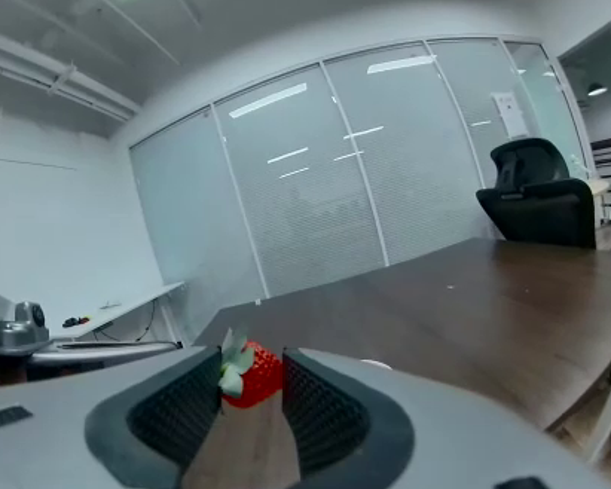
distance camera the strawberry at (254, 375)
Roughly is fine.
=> It's about 10cm away.
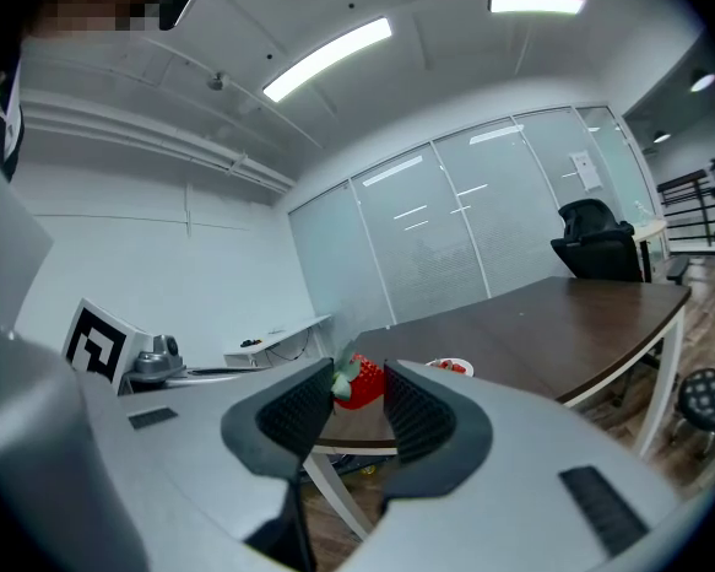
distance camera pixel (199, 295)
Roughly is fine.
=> It's about 154cm away.
